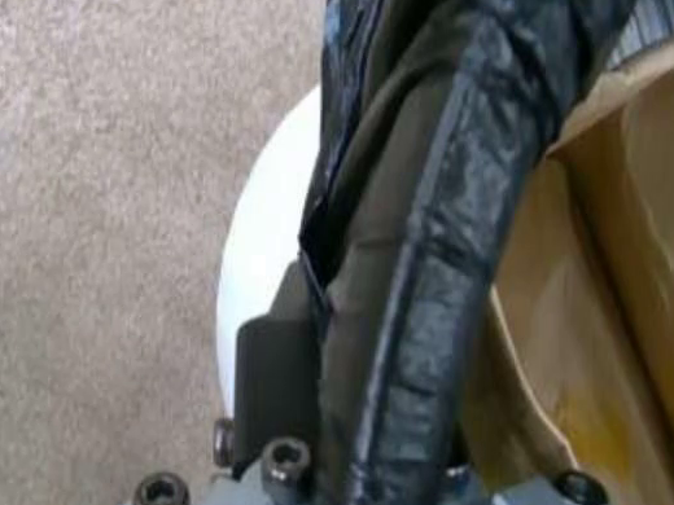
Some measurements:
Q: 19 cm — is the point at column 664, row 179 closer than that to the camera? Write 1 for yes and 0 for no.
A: 1
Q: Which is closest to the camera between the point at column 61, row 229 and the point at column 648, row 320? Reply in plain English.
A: The point at column 648, row 320, by the look of it.
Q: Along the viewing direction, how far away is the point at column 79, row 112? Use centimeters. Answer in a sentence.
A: It's about 45.1 cm away.
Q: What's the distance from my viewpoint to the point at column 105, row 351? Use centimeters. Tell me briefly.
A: Somewhere near 40.9 cm.
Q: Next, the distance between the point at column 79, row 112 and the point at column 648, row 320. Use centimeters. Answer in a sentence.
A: I get 40.9 cm.
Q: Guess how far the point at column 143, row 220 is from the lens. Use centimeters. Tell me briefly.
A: Roughly 44.8 cm.
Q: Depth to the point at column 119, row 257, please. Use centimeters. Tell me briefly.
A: Somewhere near 43.2 cm.
